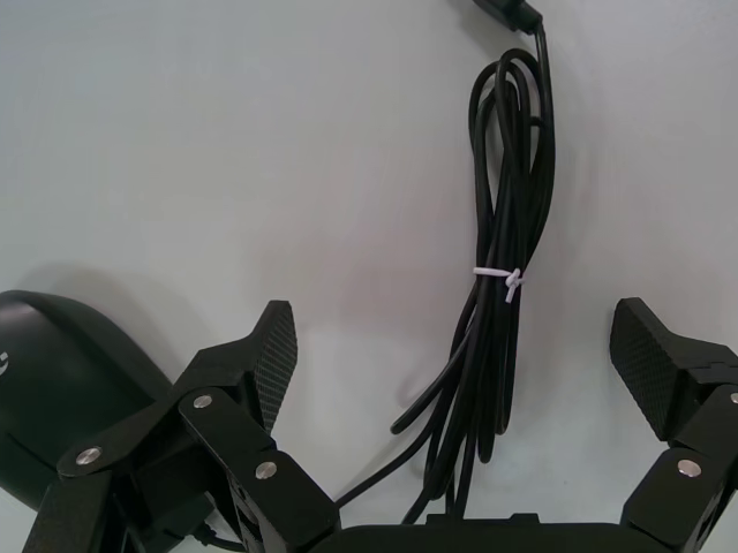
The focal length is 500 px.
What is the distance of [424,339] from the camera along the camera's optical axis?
16.7 centimetres

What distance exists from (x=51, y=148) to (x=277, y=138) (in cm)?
9.3

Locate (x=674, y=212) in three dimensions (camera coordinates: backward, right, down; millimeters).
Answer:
(-143, 92, -19)

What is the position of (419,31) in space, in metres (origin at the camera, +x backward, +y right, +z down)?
(-0.160, 0.016, -0.079)

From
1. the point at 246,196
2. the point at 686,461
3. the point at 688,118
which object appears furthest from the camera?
the point at 246,196

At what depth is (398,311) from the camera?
0.17m

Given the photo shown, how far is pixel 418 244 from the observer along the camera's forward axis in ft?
0.54

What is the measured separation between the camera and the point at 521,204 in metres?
0.15

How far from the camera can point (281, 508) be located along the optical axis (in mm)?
79

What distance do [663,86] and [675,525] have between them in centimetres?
12.6

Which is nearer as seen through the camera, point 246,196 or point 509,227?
point 509,227

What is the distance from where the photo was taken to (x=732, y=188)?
0.14 m

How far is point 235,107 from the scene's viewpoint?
180 mm

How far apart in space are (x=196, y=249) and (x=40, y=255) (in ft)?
0.23

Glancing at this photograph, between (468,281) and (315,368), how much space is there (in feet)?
0.20

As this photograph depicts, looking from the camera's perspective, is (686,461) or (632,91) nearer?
(686,461)

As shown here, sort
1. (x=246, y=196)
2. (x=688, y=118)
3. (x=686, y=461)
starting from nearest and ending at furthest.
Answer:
1. (x=686, y=461)
2. (x=688, y=118)
3. (x=246, y=196)

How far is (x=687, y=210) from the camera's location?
0.14m

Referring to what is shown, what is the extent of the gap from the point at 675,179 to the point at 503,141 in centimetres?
5.3

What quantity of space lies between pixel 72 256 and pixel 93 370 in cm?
5.2

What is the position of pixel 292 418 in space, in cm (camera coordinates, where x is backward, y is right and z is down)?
(-18.3, -2.7, 5.1)

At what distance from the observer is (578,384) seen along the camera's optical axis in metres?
0.15

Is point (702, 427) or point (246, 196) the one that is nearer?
point (702, 427)
